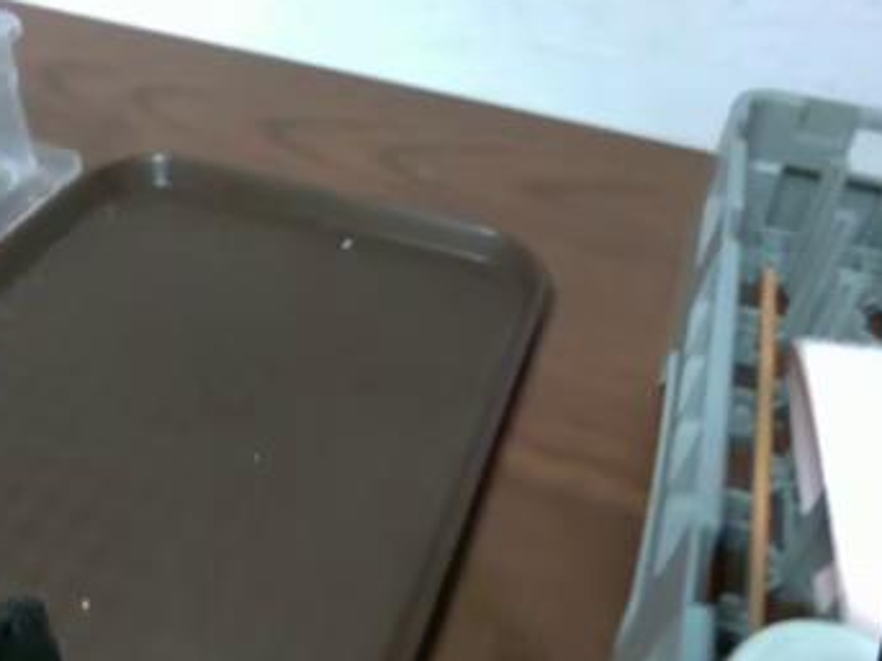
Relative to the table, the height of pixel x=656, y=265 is 0.0 inches.
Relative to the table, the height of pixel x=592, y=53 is 2.1 inches.
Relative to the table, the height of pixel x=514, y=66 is 1.3 inches.
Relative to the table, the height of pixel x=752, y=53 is 3.0 inches.
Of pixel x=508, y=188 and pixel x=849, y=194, pixel x=849, y=194 is higher.
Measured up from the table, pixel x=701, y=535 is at 3.9 inches.
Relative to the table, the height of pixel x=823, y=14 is 4.4 inches.
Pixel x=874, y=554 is 4.4 inches above the table.
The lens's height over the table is 12.2 inches.
